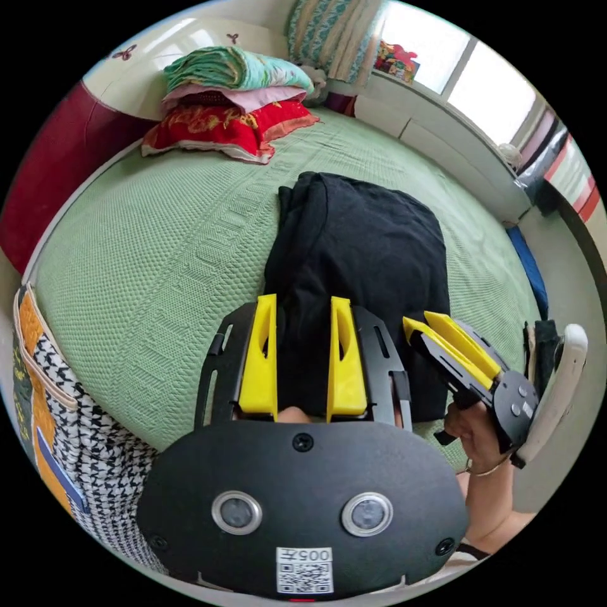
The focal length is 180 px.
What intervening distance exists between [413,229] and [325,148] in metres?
0.346

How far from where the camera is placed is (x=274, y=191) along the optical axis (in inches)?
9.10

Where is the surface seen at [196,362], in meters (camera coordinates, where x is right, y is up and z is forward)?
(-0.098, -0.049, 0.139)

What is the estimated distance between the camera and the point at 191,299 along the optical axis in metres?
0.155

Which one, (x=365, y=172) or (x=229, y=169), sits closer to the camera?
(x=229, y=169)

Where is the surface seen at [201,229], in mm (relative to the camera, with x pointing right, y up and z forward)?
(-127, 97, 183)

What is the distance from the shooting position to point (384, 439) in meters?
0.046

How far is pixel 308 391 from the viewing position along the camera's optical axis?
145 mm

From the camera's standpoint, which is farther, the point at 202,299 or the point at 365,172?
the point at 365,172

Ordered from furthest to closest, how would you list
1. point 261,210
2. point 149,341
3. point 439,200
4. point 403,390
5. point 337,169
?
point 439,200
point 337,169
point 261,210
point 149,341
point 403,390

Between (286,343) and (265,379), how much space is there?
74 mm

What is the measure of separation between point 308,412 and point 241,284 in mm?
137

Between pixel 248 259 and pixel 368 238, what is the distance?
0.141m

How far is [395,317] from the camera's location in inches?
6.98

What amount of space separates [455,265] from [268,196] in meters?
0.357

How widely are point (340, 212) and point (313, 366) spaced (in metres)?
0.180

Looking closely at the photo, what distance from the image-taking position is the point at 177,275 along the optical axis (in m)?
0.159

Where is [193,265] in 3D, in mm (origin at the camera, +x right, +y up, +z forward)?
(-120, 46, 166)

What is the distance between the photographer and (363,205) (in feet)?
0.730

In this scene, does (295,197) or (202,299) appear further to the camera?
(295,197)

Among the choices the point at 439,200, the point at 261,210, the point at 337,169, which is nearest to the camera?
the point at 261,210

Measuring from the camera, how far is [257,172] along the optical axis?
9.81 inches

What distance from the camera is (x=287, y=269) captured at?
0.543 feet
